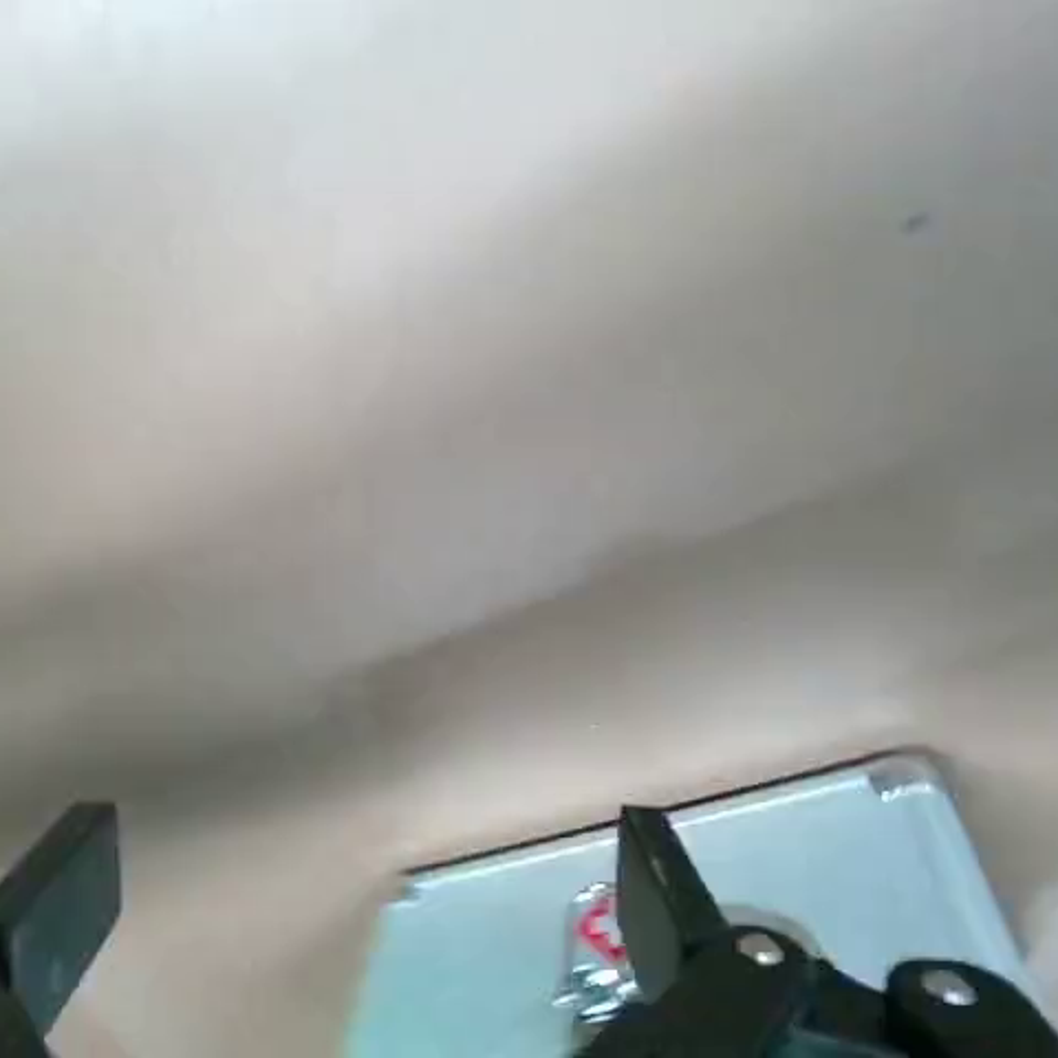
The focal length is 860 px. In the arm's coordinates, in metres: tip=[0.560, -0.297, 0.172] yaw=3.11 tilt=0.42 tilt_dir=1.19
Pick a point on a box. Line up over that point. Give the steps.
Box: at (790, 871)
Where the gripper would land: (473, 450)
Gap right in the image: about 0.122 m
Gap up in the image: about -0.133 m
Image right, in the arm's axes = (cos(yaw), sin(yaw)) = (cos(3.11), sin(3.11)) = (-1.000, 0.032)
Image up, in the arm's axes = (-sin(yaw), cos(yaw)) = (-0.032, -1.000)
Move = gap right * image right + gap up * image up = 0.122 * (-1.000, 0.032) + (-0.133) * (-0.032, -1.000) = (-0.118, 0.137) m
New position = tip + move = (0.560, -0.297) + (-0.118, 0.137) = (0.442, -0.160) m
Distance to move = sqrt((-0.118)^2 + 0.137^2) = 0.181 m
Lined up to begin with (within 0.02 m)? 0.181 >= 0.02, so no
